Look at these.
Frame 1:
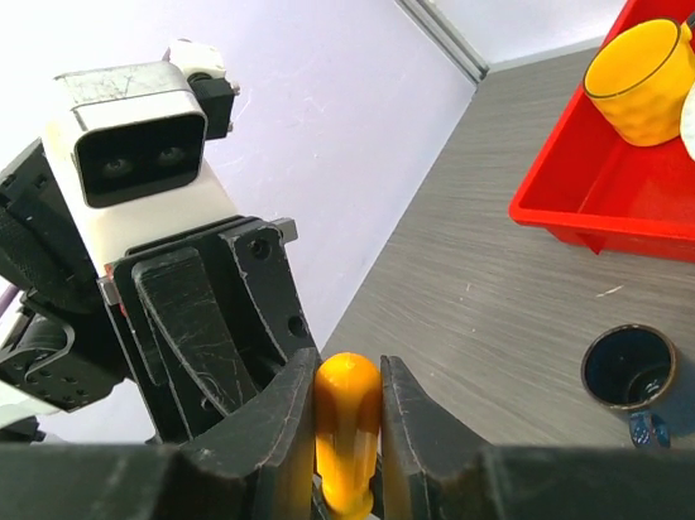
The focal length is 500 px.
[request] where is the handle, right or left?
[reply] right
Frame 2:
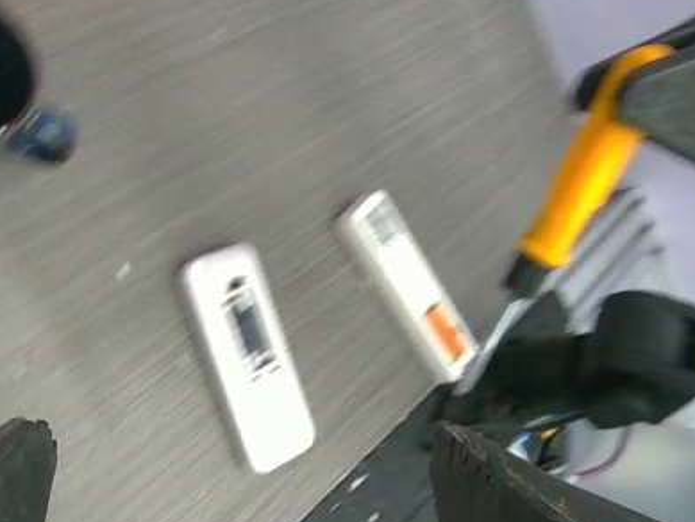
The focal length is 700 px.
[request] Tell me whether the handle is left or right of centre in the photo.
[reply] left
